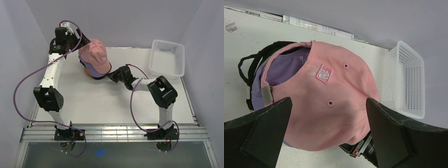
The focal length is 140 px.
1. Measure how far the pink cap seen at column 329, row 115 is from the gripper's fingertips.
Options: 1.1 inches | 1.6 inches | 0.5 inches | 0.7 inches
1.6 inches
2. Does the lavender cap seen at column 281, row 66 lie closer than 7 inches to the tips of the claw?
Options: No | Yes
Yes
